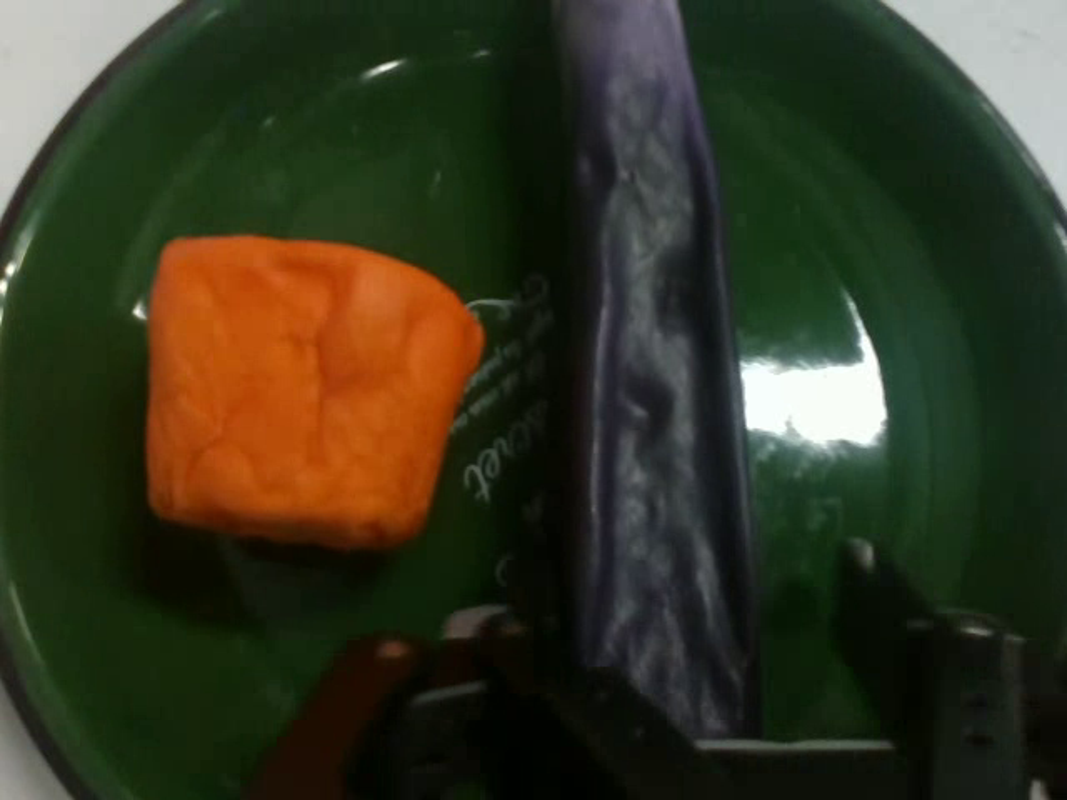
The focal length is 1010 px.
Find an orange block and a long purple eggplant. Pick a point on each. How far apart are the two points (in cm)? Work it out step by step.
Orange block: at (300, 392), depth ≈ 17.3 cm
Long purple eggplant: at (649, 382), depth ≈ 17.7 cm
Difference in the image plane ≈ 6.0 cm
Depth difference = 17.7 − 17.3 = 0.4 cm
Total distance = √(difference in the image plane² + depth difference²) = √(6.0² + 0.4²) = 6.0 cm
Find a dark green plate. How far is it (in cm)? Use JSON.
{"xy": [901, 200], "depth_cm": 22.6}
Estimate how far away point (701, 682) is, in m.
0.17
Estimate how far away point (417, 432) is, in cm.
18.0
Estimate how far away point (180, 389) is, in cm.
17.1
